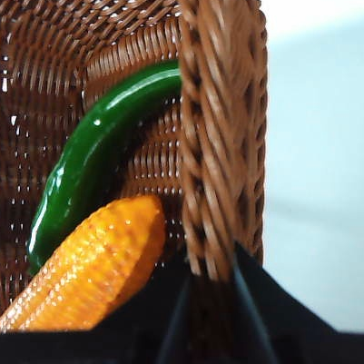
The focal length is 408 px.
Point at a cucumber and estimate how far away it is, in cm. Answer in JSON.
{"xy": [91, 161], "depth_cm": 20.7}
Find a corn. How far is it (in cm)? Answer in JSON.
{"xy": [91, 270], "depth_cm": 16.2}
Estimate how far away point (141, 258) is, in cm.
16.5
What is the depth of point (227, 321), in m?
0.110
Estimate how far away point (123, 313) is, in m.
0.086
